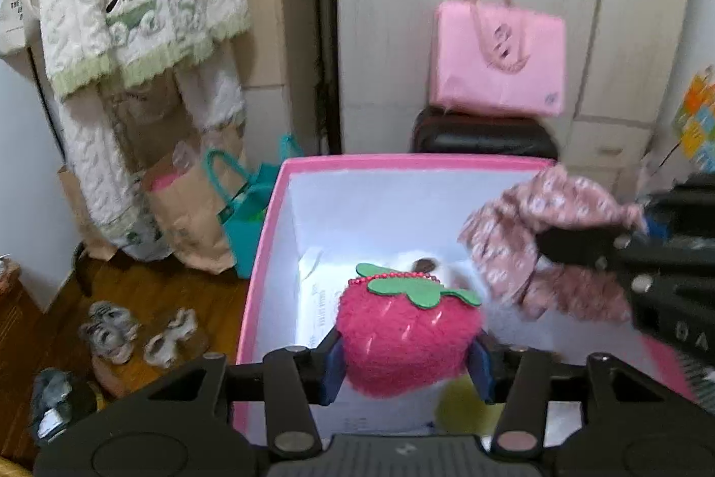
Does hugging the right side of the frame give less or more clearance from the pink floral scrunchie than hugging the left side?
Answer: less
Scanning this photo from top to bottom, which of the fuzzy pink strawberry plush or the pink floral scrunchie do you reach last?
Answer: the fuzzy pink strawberry plush
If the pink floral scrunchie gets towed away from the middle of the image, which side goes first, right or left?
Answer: right
